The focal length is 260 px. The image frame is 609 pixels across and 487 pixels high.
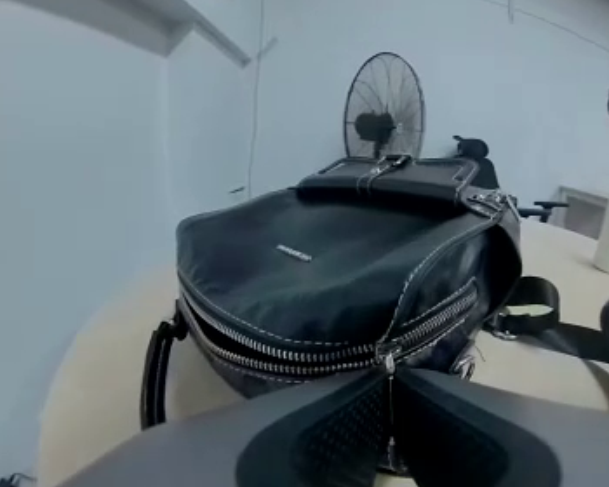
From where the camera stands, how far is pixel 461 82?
135.7 cm

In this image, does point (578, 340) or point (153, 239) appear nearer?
point (578, 340)

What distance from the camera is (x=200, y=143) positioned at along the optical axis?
122.7cm

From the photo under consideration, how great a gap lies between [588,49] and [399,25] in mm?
1684

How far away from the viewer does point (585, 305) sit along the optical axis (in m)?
0.205

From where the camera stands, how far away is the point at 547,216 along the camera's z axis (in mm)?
1133

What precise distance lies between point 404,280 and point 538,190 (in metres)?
2.228

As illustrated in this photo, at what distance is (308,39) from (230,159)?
0.885m

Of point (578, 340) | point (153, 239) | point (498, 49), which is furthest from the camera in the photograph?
point (498, 49)

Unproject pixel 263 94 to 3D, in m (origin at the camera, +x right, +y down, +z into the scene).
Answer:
(-0.287, -0.902, 1.538)

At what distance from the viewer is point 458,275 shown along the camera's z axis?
130 millimetres

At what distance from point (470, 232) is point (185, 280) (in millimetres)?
193

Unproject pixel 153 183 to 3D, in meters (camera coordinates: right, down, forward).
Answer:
(-0.593, -0.227, 1.010)

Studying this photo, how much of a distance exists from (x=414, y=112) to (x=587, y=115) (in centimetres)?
164.7

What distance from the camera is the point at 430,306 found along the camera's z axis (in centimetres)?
11.4

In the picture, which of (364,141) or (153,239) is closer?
(153,239)

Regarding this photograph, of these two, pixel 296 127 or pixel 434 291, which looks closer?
pixel 434 291

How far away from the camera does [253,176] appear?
1.680m

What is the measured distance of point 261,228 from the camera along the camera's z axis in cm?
22.8

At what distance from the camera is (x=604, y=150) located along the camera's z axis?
1.206 m

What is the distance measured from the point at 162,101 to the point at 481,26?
195.4cm

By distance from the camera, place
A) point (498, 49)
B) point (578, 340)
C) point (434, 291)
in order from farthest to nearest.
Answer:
point (498, 49) → point (578, 340) → point (434, 291)

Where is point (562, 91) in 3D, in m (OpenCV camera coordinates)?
(1.857, -1.226, 1.185)
